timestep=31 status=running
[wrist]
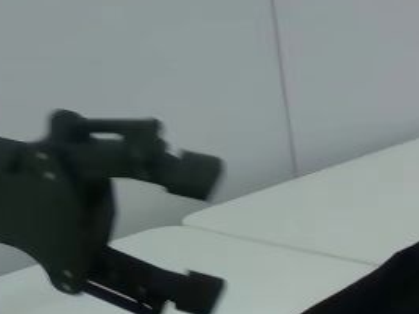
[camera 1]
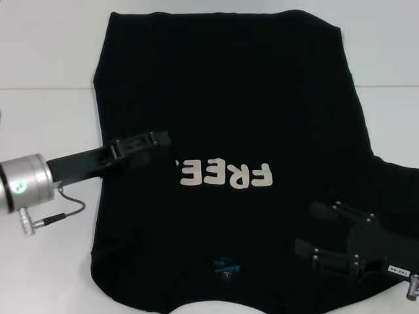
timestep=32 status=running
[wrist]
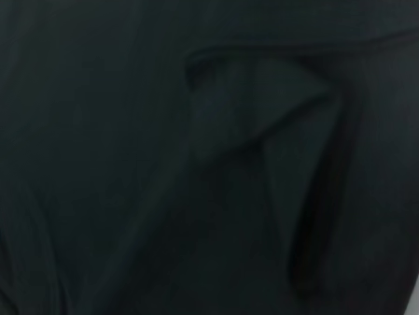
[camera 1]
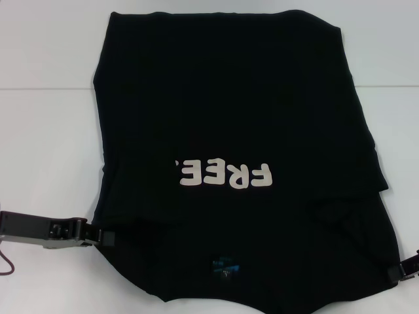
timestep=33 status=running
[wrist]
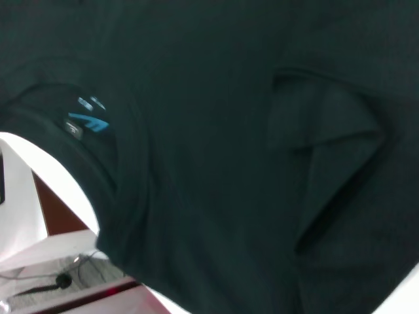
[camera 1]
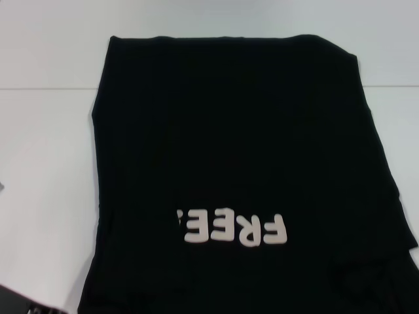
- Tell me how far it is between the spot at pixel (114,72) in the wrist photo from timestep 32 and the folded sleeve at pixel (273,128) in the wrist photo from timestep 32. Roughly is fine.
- approximately 94 mm
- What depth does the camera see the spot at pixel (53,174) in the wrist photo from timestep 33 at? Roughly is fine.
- approximately 350 mm
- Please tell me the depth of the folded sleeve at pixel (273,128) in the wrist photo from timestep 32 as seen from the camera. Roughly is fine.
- approximately 225 mm
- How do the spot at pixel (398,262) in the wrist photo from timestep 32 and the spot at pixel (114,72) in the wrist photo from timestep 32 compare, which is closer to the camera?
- the spot at pixel (398,262) in the wrist photo from timestep 32
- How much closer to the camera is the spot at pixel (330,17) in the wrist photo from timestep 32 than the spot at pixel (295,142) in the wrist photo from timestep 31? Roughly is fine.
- 831 mm
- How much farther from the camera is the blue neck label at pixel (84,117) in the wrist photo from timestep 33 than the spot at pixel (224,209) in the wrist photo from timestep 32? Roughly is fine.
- 106 mm
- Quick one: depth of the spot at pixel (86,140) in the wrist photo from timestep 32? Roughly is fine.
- approximately 279 mm
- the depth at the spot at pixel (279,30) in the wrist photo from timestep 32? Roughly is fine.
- approximately 232 mm
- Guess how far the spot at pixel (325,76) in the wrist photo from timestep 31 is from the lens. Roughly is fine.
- approximately 1062 mm
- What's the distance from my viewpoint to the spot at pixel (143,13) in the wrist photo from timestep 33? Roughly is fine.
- approximately 305 mm
